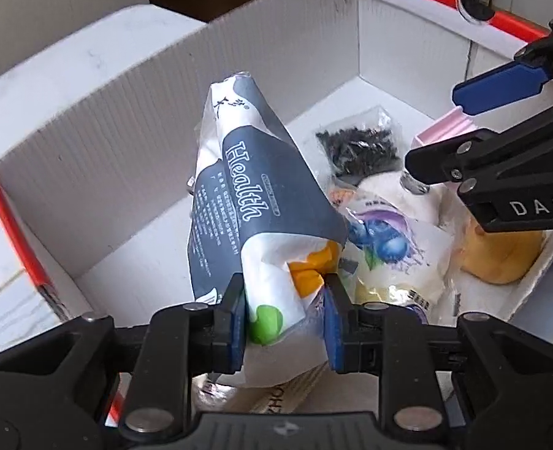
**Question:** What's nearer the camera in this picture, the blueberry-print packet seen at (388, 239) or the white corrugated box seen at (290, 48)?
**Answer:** The blueberry-print packet

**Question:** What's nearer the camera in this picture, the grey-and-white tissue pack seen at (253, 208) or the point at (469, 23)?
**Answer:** The grey-and-white tissue pack seen at (253, 208)

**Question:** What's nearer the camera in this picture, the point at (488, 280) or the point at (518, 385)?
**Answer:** The point at (518, 385)

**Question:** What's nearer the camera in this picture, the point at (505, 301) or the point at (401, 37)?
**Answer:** The point at (505, 301)

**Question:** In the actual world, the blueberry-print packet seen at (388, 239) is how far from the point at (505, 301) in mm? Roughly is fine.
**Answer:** ~86 millimetres

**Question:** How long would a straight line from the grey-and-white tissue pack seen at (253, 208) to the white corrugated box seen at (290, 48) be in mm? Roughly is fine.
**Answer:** ~194 millimetres

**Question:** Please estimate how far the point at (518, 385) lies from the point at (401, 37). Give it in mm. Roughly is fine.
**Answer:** ~290 millimetres

